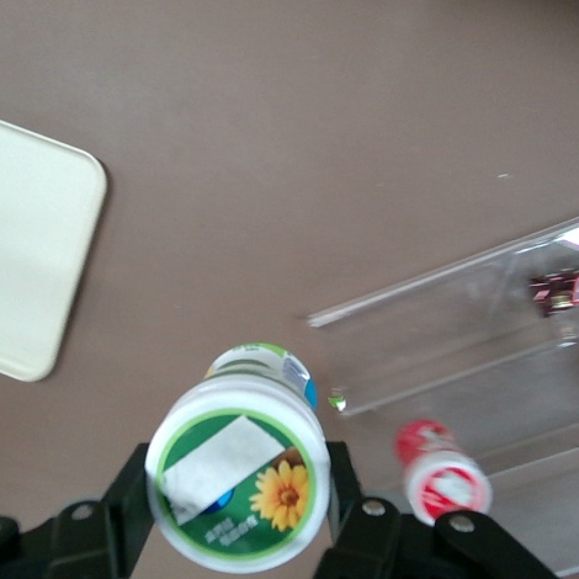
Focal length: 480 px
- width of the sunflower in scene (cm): 1.5
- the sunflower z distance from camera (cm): 13.7
